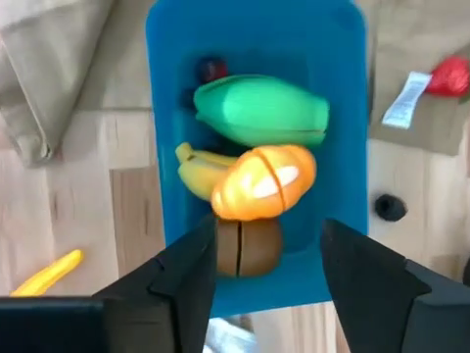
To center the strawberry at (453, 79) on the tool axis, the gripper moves fifteen centimetres right and four centimetres up.
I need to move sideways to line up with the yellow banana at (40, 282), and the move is sixteen centimetres left.
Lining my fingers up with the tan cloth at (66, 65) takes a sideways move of thirteen centimetres left.
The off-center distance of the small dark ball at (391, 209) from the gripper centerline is eleven centimetres right.
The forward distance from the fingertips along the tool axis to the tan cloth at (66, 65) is thirteen centimetres.
